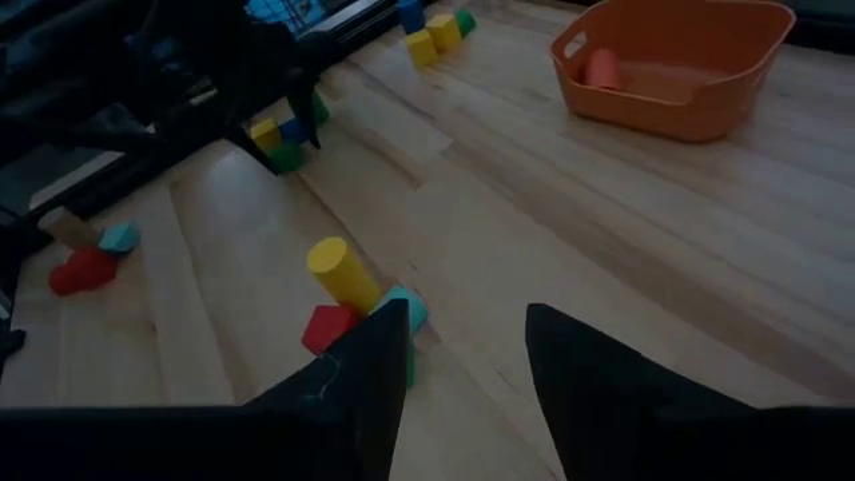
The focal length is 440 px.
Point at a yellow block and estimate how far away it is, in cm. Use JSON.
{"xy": [337, 267], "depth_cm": 28.0}
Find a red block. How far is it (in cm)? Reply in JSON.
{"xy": [334, 319], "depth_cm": 28.8}
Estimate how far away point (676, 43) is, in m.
0.367
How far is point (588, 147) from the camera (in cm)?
36.2
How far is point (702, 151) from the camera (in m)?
0.323
